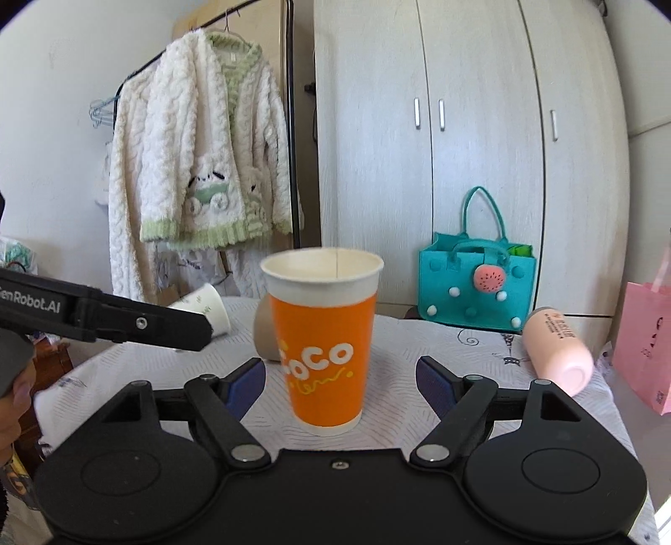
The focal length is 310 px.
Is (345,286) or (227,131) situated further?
(227,131)

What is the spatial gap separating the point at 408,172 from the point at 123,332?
34.29 inches

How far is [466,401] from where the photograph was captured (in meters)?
0.078

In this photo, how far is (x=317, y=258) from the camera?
0.771 feet

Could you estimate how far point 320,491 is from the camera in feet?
0.155

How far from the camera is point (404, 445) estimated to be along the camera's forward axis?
210mm

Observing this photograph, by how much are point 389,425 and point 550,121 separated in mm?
944

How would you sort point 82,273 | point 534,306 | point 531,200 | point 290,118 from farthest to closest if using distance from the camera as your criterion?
point 82,273
point 534,306
point 531,200
point 290,118

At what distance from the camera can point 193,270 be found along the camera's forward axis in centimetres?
126.8

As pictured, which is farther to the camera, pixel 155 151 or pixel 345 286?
pixel 155 151

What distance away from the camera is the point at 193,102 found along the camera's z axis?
1.908 feet

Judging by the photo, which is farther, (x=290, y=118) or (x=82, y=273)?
(x=82, y=273)

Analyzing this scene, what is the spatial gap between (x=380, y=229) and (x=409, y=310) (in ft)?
0.840

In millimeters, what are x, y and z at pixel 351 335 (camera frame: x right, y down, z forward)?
(8, 26, 192)

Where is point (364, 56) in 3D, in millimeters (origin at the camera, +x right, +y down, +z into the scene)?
(83, -726, 756)

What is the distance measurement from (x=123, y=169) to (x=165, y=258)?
67.9 centimetres

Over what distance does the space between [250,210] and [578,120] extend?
3.302ft

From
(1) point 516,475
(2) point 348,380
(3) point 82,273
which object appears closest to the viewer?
(1) point 516,475

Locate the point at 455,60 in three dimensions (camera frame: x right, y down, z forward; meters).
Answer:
(0.349, -0.686, 0.685)

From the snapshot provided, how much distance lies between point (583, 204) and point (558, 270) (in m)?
0.225

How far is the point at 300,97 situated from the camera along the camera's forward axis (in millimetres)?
1068

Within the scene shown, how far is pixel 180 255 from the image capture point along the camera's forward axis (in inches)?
49.95

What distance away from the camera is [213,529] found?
0.036 m
